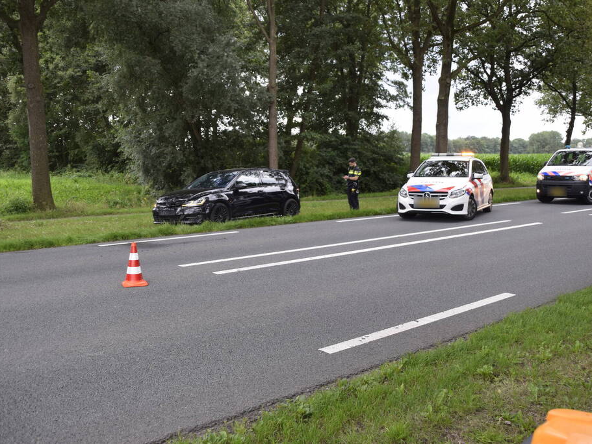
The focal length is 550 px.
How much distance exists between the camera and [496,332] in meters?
4.75

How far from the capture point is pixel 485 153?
59.0m

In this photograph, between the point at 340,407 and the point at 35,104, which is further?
the point at 35,104

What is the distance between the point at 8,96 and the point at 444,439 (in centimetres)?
5055

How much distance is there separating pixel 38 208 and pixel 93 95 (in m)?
17.4

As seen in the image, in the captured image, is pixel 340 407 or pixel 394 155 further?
pixel 394 155

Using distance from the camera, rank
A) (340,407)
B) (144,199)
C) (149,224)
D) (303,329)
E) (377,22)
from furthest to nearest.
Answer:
(377,22), (144,199), (149,224), (303,329), (340,407)

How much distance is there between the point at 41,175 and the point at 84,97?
61.6 feet

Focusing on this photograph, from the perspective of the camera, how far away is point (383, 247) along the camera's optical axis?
10076 mm

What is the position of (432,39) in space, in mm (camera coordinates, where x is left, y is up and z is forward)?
(-6502, 8668, 26004)

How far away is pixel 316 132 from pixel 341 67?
14.1 feet

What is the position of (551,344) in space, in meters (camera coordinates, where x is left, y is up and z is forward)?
(-2.07, -0.99, 4.40)

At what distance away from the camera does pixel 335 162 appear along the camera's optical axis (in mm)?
31185

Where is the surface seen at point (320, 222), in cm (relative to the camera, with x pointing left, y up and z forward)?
(-65, -2, 1470)

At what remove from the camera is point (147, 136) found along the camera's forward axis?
81.2 ft

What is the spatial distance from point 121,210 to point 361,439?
1804 centimetres

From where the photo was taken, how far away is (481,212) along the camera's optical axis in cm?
1688

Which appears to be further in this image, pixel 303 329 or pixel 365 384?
pixel 303 329

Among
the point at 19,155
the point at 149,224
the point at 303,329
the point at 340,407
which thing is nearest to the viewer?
the point at 340,407

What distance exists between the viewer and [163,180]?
25277 mm

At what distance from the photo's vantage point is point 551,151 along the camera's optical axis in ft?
208

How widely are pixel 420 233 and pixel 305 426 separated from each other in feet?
31.0

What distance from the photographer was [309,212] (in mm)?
17151
